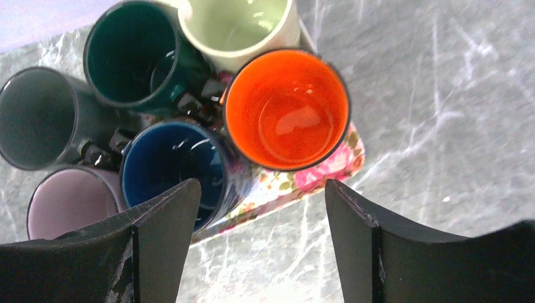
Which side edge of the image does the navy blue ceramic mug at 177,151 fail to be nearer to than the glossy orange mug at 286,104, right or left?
right
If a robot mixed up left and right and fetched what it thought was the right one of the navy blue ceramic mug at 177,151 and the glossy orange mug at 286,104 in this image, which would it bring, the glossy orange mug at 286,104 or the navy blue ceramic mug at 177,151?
the navy blue ceramic mug
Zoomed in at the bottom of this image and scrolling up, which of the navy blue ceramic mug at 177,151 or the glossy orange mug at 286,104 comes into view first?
the navy blue ceramic mug
